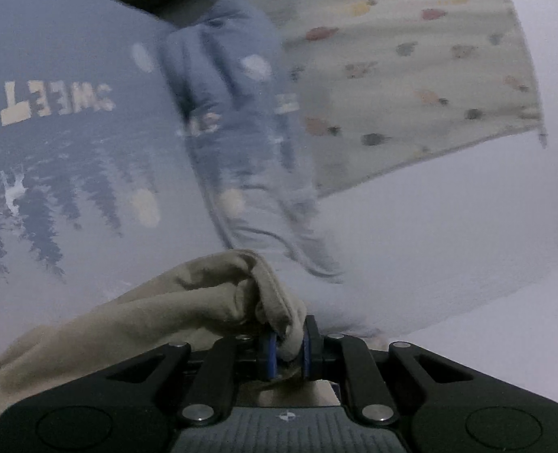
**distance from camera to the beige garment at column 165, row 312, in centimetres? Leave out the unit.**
12.7

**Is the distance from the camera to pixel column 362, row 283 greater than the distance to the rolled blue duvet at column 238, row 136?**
yep

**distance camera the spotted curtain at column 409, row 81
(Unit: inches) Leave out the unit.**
47.4

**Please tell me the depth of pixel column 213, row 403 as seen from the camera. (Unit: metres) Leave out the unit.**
0.062

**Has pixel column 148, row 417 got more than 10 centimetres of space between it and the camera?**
nope

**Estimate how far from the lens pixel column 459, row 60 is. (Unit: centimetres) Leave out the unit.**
113.9

